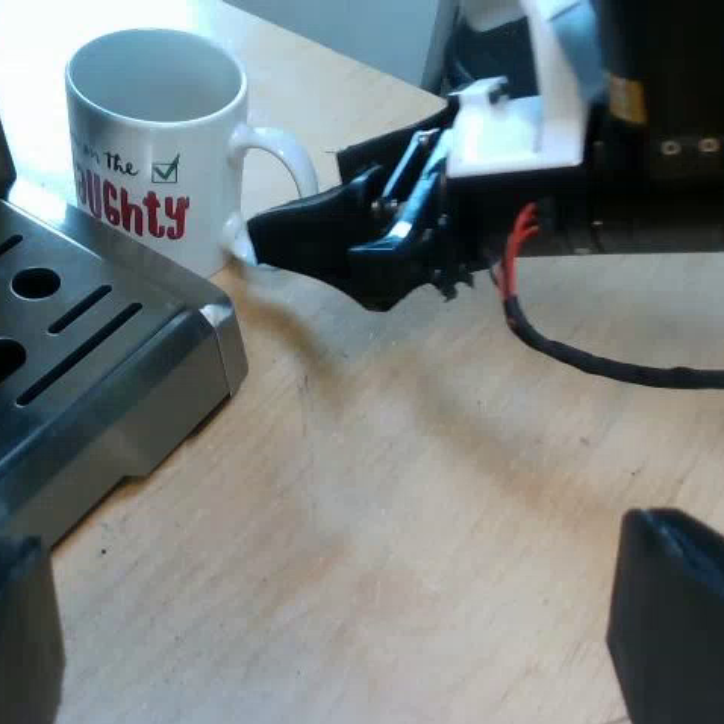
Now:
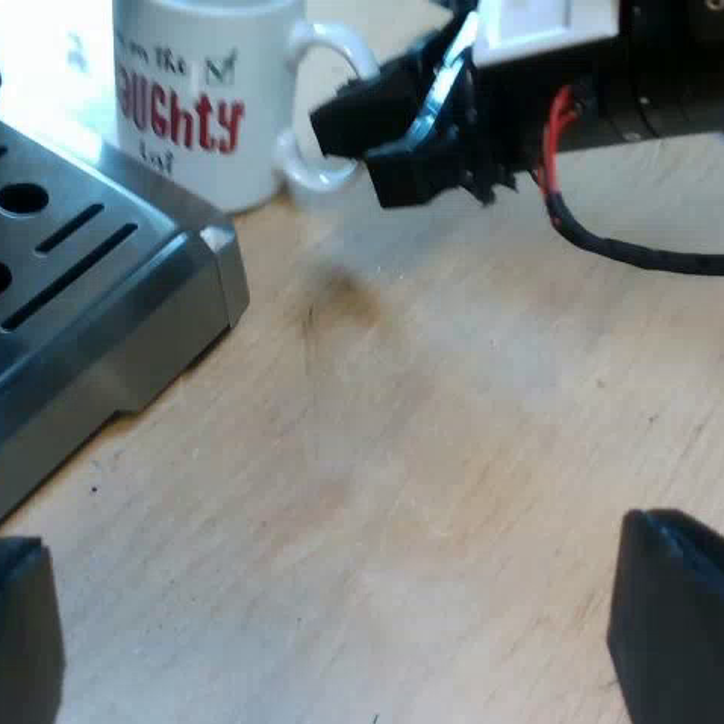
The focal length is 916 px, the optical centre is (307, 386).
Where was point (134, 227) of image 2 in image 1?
[139, 307]
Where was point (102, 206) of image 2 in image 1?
[110, 288]
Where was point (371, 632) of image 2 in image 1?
[368, 683]
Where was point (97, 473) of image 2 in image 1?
[107, 536]
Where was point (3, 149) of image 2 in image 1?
[19, 238]
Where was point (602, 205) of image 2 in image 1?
[581, 272]
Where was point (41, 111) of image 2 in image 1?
[53, 201]
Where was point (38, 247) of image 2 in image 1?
[51, 327]
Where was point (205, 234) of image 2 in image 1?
[205, 311]
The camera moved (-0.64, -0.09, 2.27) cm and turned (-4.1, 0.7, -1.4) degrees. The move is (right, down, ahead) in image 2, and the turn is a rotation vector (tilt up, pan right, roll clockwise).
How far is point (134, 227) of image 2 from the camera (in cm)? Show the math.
Match in image 1: (139, 307)
Lens distortion: small
Without the rotation = (139, 307) rotated by (4.1, -0.7, 1.4) degrees = (129, 236)
Parallax in y = 236 − 227 = 9 px, too small to triangulate
Depth ≈ 33.8 cm
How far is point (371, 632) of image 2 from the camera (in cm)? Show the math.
Match in image 1: (368, 683)
Lens distortion: small
Without the rotation = (368, 683) rotated by (4.1, -0.7, 1.4) degrees = (349, 613)
Parallax in x = 349 − 371 = -22 px
Pixels from centre = 349 − 307 = 42 px
Depth = (focal length × move right − pixels from centre × move ahead) / parallax = (916 × (-0.64) − 42 × 2.27) / (-22) = (-586.24 − 95.34) / (-22) = -681.58 / (-22) = 31.0 cm
